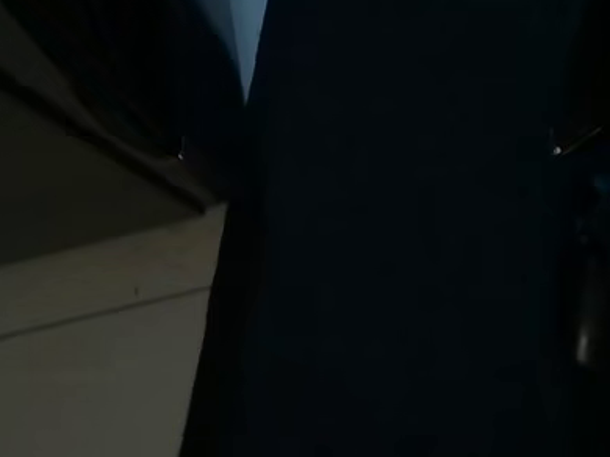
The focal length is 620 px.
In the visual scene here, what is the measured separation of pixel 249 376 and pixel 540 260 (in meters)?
0.322

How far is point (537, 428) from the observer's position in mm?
587

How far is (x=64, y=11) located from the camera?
0.073 metres

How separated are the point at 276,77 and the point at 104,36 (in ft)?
2.173

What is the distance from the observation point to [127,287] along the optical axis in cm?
71.4

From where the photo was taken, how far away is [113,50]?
81 millimetres

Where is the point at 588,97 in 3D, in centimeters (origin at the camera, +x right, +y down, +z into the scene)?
(4.4, -2.0, 9.4)

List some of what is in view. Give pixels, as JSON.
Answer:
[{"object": "black mat", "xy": [394, 304]}]

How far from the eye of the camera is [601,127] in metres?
0.097

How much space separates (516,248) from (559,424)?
0.173 metres

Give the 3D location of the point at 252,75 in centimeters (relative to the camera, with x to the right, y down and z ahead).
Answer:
(-6.2, -18.1, 73.4)

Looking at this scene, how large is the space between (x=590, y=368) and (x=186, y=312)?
1.378 ft

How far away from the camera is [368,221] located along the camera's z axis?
0.660m

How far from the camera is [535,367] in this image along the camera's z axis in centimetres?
59.5

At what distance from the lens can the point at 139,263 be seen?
0.714 metres
